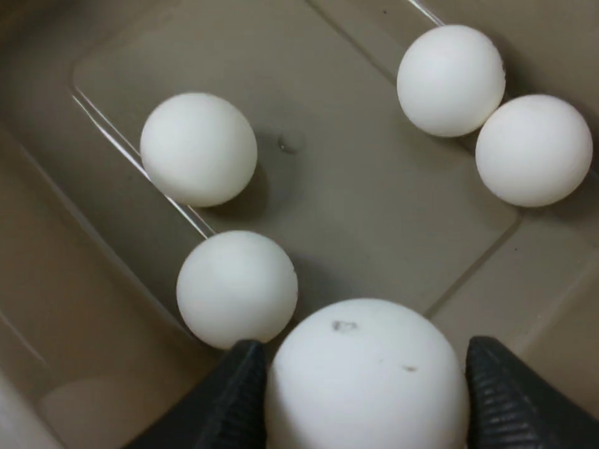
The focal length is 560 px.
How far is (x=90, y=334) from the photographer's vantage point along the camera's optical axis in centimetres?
16.2

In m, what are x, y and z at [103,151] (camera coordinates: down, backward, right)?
(-0.029, -0.231, -0.076)

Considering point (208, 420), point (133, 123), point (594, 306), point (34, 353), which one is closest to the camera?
point (208, 420)

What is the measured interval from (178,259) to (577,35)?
0.552 feet

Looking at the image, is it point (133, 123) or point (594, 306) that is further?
point (133, 123)

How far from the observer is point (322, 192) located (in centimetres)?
22.0

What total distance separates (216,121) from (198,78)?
0.193ft

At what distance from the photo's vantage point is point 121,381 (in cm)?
15.3

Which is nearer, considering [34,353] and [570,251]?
[34,353]

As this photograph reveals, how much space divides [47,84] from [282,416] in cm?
19.5

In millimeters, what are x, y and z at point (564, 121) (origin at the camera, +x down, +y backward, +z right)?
(-35, -185, 89)

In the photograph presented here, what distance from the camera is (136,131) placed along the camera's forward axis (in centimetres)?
23.3

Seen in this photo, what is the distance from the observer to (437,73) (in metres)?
0.196

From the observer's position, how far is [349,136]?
225 millimetres

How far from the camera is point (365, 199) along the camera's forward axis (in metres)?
0.218

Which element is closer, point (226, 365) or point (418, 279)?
point (226, 365)

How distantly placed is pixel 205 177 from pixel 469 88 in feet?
0.315

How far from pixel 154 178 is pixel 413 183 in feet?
0.315

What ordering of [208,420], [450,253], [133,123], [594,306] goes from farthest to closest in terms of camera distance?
[133,123] > [450,253] > [594,306] > [208,420]

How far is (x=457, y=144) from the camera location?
0.222 meters

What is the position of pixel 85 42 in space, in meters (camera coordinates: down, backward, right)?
(-0.075, -0.246, -0.088)

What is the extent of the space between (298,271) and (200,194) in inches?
1.91

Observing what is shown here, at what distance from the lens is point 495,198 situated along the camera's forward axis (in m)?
0.215
